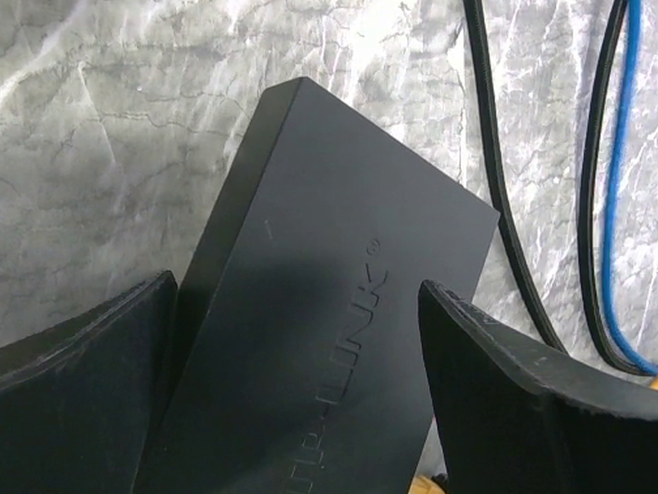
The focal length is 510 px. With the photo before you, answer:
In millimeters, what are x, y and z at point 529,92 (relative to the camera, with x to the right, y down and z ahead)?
(95, -74, 242)

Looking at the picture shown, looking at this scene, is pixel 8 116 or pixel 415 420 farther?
pixel 415 420

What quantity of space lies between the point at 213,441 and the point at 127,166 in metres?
0.079

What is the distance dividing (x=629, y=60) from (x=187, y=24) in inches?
9.17

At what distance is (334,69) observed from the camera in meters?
0.179

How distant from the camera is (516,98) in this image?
0.237 meters

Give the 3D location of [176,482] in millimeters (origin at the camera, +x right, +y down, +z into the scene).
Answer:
(-39, 60, 131)

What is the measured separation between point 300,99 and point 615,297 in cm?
25.2

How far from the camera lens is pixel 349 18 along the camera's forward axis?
0.180m

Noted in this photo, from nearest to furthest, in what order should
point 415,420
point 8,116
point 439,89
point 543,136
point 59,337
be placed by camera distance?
point 59,337 → point 8,116 → point 415,420 → point 439,89 → point 543,136

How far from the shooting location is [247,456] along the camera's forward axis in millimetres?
142

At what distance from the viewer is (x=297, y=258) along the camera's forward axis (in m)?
0.144

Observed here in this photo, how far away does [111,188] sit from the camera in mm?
141

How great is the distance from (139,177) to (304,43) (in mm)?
73

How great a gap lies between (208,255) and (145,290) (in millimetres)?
21

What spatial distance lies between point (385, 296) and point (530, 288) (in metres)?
0.117

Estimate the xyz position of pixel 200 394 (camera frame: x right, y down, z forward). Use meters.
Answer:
(-0.033, 0.038, 0.131)

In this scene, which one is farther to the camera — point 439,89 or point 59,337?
point 439,89

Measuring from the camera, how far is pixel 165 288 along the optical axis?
14.0 cm

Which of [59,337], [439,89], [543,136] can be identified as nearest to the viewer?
[59,337]

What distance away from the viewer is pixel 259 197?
5.30 inches

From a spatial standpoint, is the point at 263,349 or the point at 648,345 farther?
the point at 648,345

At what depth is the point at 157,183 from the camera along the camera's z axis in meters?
0.148
